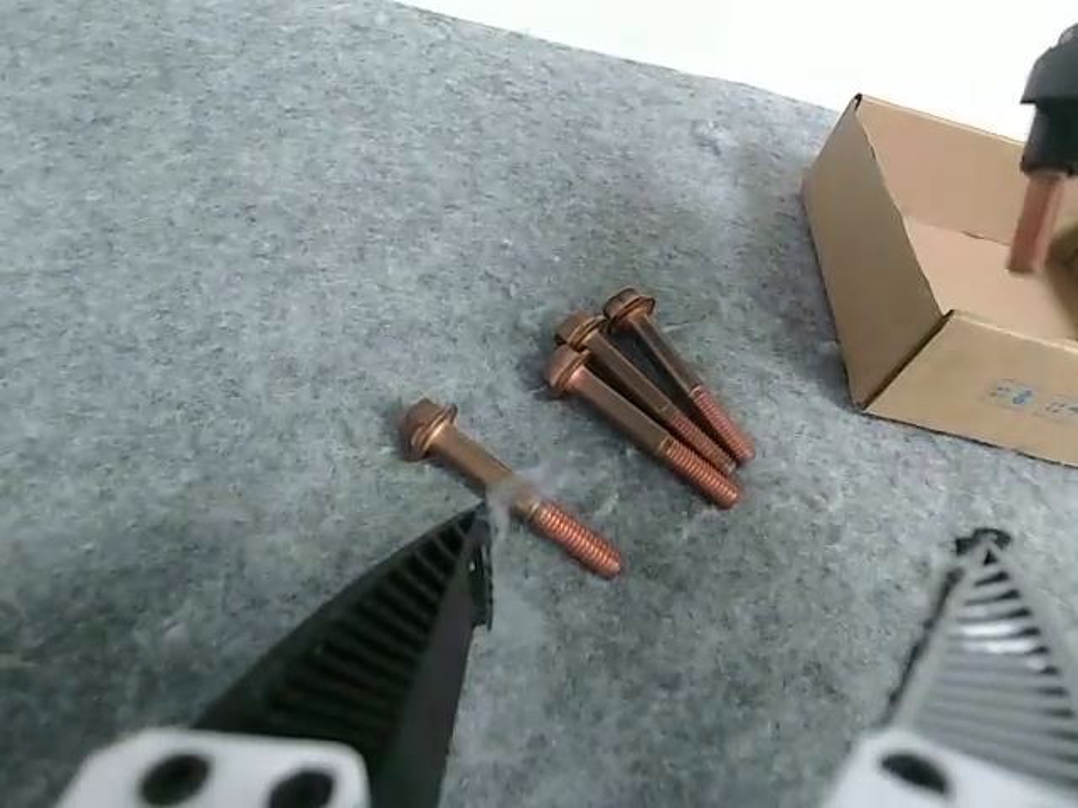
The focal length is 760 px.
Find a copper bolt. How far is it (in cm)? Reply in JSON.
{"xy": [581, 329], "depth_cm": 26.2}
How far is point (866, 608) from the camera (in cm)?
23.2
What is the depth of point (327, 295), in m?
0.263
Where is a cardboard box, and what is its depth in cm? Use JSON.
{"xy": [960, 345], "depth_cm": 25.3}
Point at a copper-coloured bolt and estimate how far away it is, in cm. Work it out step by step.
Location: (566, 374)
Endpoints: (552, 358), (735, 486)
Apparent span = sqrt((735 - 552)^2 + (486 - 358)^2) = 223 px
True span ≈ 7.2 cm
Depth = focal length * true span / apparent span = 760 * 7.2 / 223 = 24.5 cm
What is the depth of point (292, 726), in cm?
8.1
